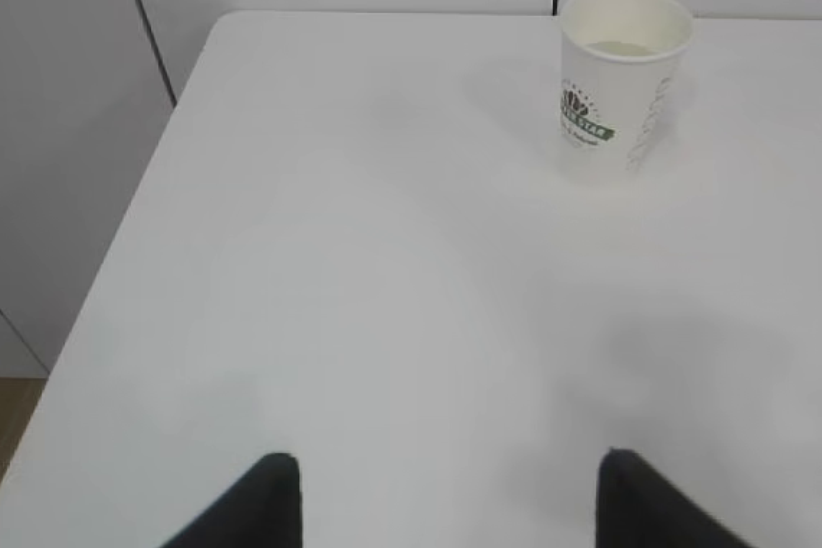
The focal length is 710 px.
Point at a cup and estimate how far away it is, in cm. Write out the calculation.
Position in the image: (624, 84)
Opposite edges: (560, 85), (668, 85)
Span in the image = 668 - 560 = 108 px
Real span: about 6.9 cm
Distance from the camera = focal length * real span / span in the image = 710 * 6.9 / 108 = 45.4 cm
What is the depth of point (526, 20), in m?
0.673
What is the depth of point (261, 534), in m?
0.099
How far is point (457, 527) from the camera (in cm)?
36.1
